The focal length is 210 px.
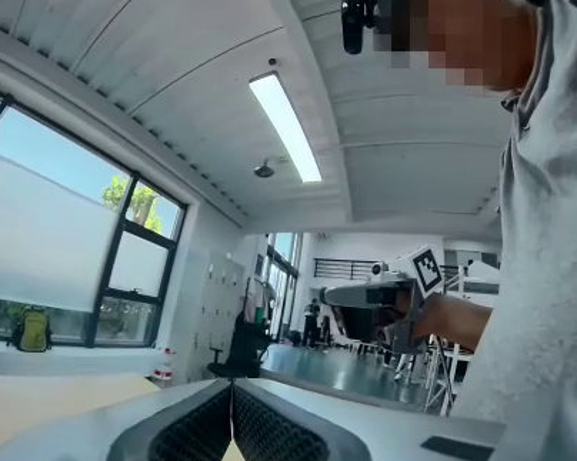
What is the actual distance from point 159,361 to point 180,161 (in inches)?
102.14

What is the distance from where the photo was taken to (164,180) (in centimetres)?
245.6

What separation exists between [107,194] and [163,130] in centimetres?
97.4

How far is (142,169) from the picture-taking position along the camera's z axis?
7.245 ft

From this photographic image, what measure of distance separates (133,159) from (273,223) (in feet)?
7.791

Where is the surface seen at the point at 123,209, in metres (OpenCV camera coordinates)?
(-1.883, -0.334, 2.071)

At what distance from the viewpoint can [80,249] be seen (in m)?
1.578

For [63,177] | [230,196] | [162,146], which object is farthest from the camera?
[230,196]

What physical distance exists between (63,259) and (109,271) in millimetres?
531

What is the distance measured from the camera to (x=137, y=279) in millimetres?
2195

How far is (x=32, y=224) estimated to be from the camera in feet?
3.695

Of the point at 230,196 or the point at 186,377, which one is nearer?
the point at 186,377

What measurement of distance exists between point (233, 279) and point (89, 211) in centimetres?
205.9

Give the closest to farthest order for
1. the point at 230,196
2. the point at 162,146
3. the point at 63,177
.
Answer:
1. the point at 63,177
2. the point at 162,146
3. the point at 230,196

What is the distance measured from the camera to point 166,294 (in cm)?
252.2

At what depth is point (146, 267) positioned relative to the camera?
233.0 cm

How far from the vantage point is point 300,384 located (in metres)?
2.664

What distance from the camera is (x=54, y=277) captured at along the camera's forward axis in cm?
128.3

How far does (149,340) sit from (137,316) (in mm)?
407

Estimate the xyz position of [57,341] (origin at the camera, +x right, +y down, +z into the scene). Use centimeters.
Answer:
(-223.5, 103.2, 115.2)

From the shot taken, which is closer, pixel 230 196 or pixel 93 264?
pixel 93 264

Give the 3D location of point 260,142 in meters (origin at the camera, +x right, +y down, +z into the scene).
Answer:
(-0.262, -0.942, 2.272)

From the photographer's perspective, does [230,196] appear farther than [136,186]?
Yes
